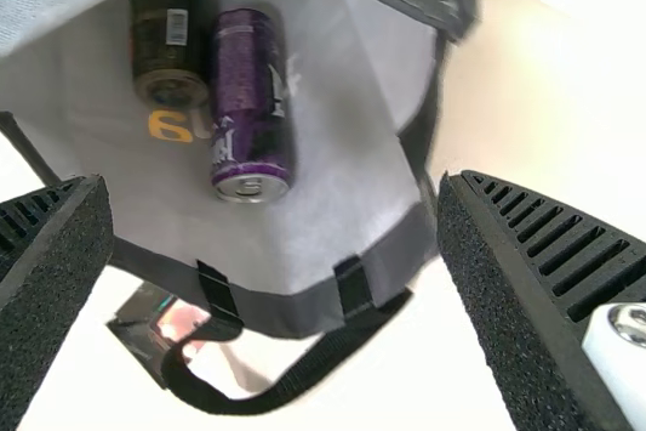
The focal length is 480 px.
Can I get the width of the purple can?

approx. 5.5 cm

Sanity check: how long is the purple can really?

approx. 15.8 cm

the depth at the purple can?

approx. 33.9 cm

